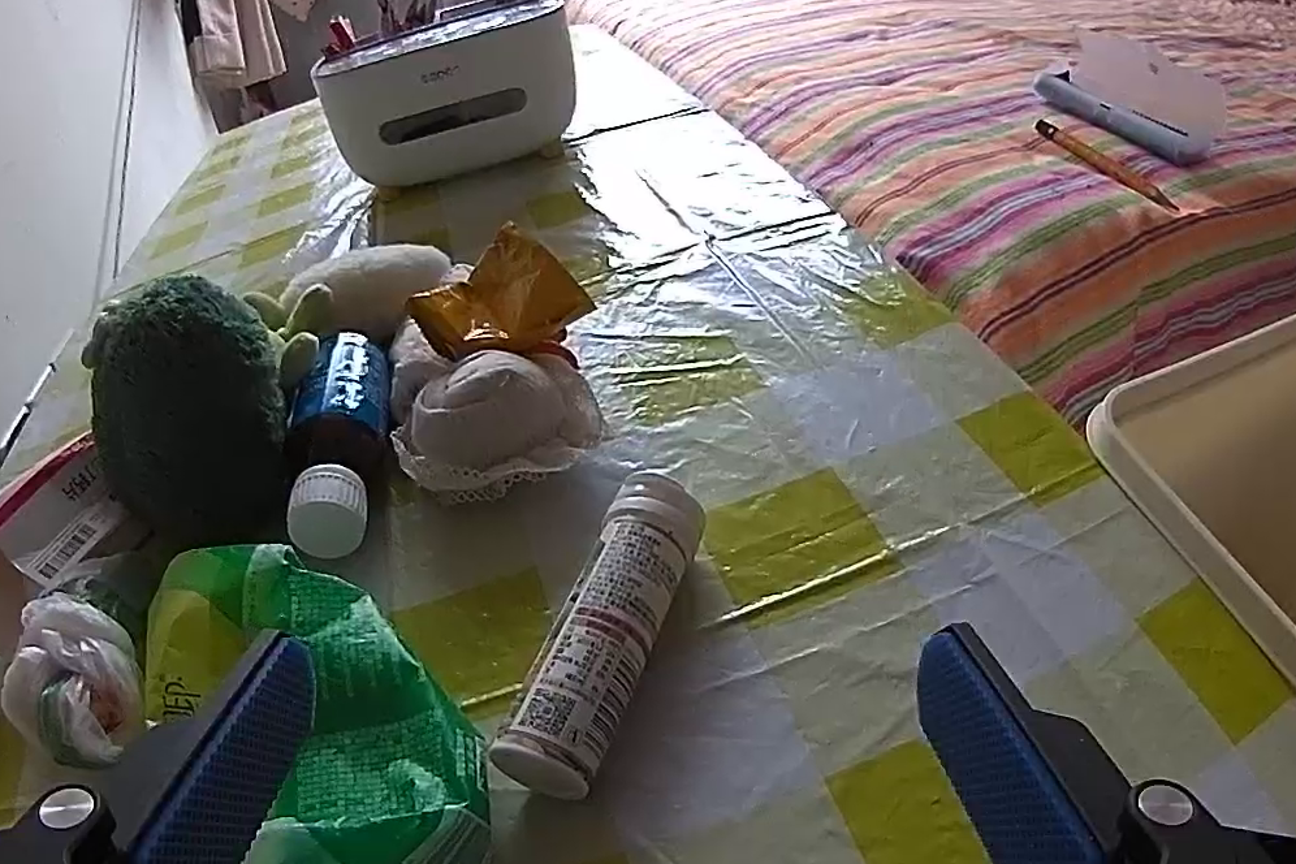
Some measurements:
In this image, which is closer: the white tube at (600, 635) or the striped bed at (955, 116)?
The white tube
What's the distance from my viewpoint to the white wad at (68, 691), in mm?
194 mm
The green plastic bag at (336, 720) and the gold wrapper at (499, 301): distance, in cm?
19.6 cm
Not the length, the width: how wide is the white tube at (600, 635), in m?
0.029 m
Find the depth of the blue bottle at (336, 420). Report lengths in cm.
31.0 cm
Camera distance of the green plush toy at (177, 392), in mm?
278 mm
